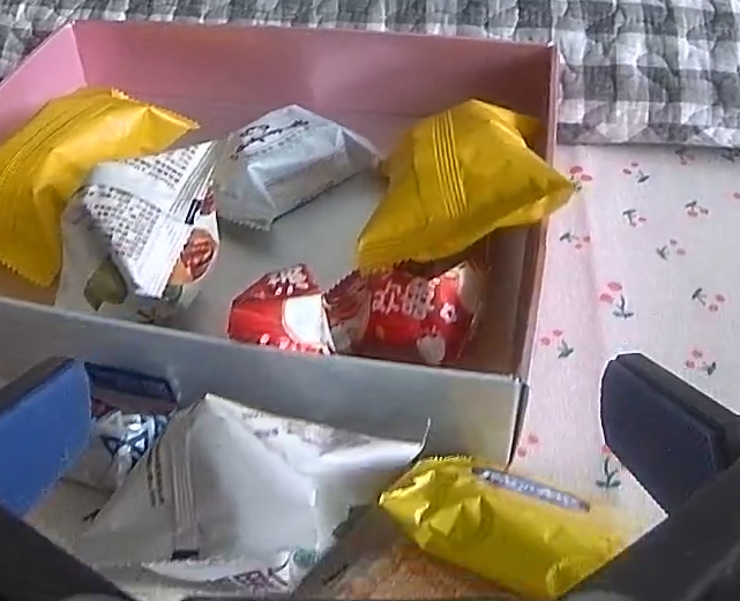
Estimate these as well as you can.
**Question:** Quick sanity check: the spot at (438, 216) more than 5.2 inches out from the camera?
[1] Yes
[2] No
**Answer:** 1

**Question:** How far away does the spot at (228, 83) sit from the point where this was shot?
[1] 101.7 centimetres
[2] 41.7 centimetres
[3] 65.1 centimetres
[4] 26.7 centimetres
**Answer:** 2

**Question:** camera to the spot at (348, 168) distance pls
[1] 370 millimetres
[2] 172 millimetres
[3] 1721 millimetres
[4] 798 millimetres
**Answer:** 1

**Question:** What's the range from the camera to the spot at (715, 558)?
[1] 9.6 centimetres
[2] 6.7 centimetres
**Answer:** 2

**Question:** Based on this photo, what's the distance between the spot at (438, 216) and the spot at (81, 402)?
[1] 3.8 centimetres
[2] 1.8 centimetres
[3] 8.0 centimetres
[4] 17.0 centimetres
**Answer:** 4

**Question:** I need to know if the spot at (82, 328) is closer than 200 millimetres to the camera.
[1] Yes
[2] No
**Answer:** 2

